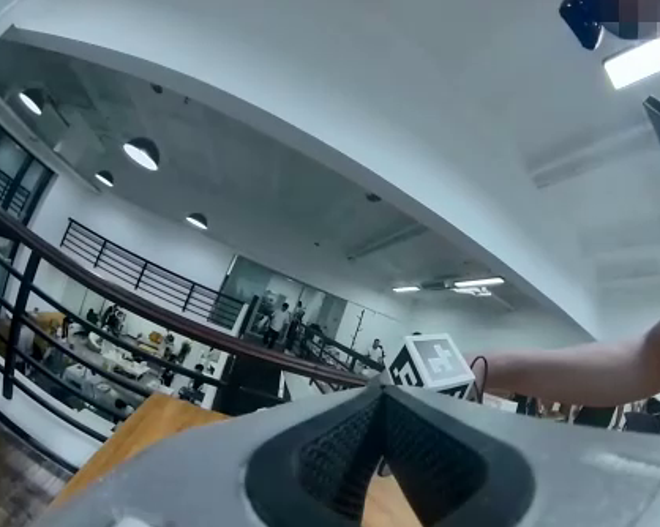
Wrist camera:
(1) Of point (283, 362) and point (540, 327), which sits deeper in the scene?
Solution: point (540, 327)
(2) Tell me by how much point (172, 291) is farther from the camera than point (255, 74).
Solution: 4.08 meters
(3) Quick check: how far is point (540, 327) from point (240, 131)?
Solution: 6.30 meters
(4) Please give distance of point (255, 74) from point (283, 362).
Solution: 1.77 meters
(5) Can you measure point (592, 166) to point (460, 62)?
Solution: 1.85 meters
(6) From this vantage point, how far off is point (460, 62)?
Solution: 1.62 meters
